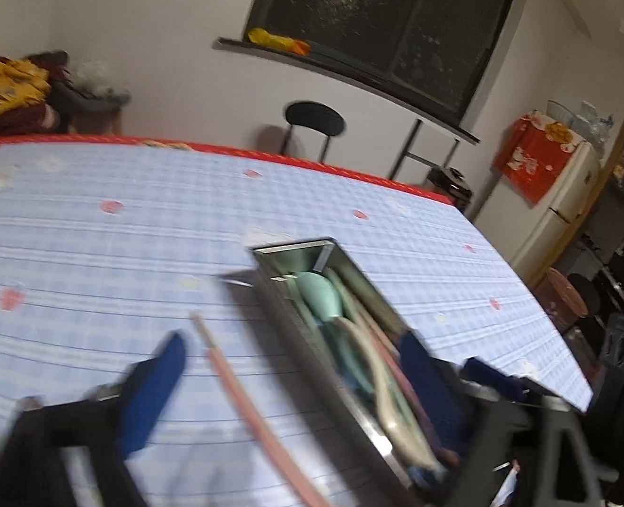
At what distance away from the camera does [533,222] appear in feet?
4.586

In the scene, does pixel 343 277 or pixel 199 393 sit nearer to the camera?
pixel 199 393

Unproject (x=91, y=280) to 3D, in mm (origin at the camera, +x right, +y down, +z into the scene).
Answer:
(-186, 23, 195)

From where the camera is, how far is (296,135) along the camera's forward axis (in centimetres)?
119.2

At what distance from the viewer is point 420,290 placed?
1.165ft

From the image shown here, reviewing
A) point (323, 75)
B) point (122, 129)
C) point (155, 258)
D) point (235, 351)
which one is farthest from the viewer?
point (323, 75)

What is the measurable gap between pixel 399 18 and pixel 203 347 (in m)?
1.602

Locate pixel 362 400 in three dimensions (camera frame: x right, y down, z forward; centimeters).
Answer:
(3.9, 10.9, 19.6)

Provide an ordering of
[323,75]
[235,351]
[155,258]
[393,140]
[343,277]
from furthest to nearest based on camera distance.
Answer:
[393,140] → [323,75] → [343,277] → [155,258] → [235,351]

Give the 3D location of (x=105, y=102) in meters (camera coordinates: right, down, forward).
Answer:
(-0.650, -0.492, 0.664)

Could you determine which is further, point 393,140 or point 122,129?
point 393,140

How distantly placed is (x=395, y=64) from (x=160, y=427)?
164.2cm

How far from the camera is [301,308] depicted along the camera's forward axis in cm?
26.0

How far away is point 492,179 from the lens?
1.771 metres

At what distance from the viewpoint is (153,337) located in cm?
18.6

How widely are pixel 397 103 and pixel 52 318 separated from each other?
150.1 cm

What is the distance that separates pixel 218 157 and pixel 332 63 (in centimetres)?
102.2

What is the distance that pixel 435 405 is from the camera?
0.079 meters

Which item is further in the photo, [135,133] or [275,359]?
[135,133]

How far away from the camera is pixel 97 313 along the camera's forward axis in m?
0.178

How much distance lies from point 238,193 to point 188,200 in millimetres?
73

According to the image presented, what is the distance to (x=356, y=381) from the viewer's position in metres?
0.212

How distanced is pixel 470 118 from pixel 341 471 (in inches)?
76.29
